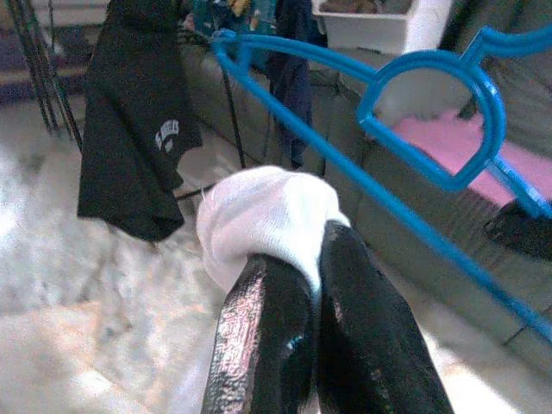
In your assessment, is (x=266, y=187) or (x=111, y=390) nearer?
(x=266, y=187)

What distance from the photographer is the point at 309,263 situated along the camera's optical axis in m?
0.069

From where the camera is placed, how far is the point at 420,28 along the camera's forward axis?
105.3 cm

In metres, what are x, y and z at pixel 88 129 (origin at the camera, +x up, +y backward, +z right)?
(0.126, -0.569, -0.311)

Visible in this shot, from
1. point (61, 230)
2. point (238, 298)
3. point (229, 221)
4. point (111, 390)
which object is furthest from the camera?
point (61, 230)

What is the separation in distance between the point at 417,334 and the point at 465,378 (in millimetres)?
1019

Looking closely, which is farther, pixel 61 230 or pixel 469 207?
pixel 61 230

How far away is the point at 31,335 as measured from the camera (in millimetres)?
863

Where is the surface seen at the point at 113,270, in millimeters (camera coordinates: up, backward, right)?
(-190, -1031, -489)

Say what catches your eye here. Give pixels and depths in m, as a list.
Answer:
- bunched white cloth (258, 216): 0.079 m

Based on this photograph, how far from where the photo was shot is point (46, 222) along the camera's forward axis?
116.4cm

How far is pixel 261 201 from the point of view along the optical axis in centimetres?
8.3

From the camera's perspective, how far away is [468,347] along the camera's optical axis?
0.942 metres

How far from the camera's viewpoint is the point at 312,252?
0.072m

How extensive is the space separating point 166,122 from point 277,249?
690 mm

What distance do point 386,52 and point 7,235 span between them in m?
1.354

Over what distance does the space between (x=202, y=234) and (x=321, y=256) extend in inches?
1.30

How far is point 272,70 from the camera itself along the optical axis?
32.95 inches
